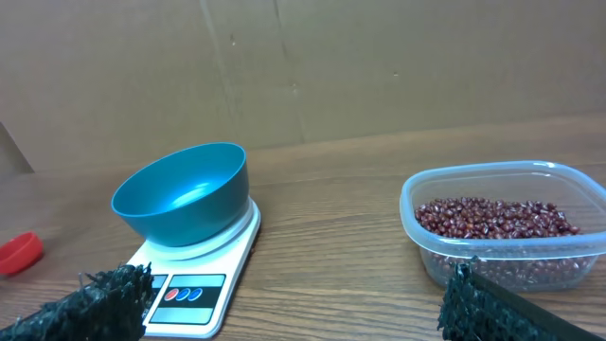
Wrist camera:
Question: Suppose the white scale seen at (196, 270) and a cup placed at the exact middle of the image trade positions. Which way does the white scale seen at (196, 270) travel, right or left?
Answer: right

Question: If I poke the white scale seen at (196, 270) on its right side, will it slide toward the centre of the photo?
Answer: no

